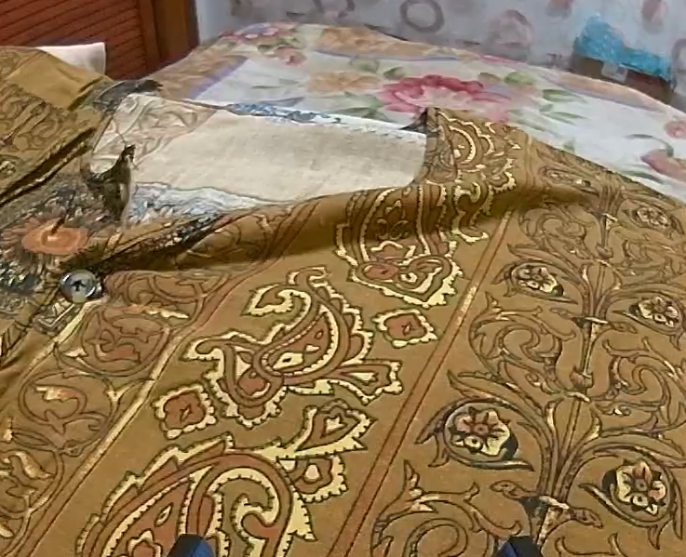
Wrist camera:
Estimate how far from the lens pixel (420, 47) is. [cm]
131.9

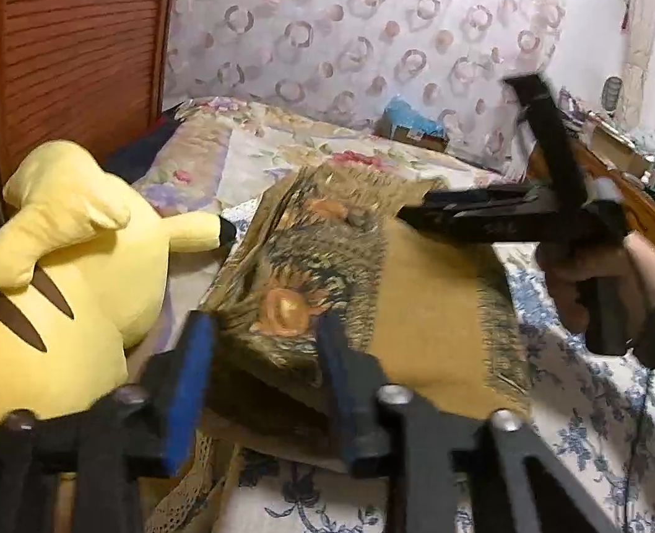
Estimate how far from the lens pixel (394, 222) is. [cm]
25.6

